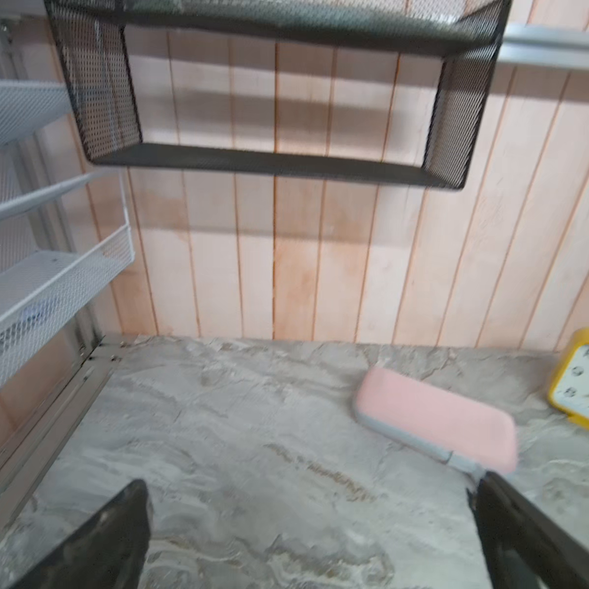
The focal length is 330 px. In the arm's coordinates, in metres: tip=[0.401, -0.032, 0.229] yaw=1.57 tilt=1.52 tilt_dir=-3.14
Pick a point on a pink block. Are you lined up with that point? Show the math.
Pink block: at (455, 428)
Going straight down, the gripper lands: below the picture
Gap right in the picture: about 0.155 m
Gap up in the picture: about 0.180 m
Picture right, in the arm's axes = (cos(yaw), sin(yaw)) = (cos(1.57), sin(1.57)) = (0.001, 1.000)
Picture up, in the arm's axes = (-sin(yaw), cos(yaw)) = (-1.000, 0.001)
Move = gap right * picture right + gap up * picture up = 0.155 * (0.001, 1.000) + 0.180 * (-1.000, 0.001) = (-0.180, 0.155) m
Target = tip + move = (0.401, -0.032) + (-0.180, 0.155) = (0.221, 0.123) m
Length of the move = sqrt((-0.180)^2 + 0.155^2) = 0.238 m
Lined up (within 0.02 m)? 0.238 >= 0.02, so no
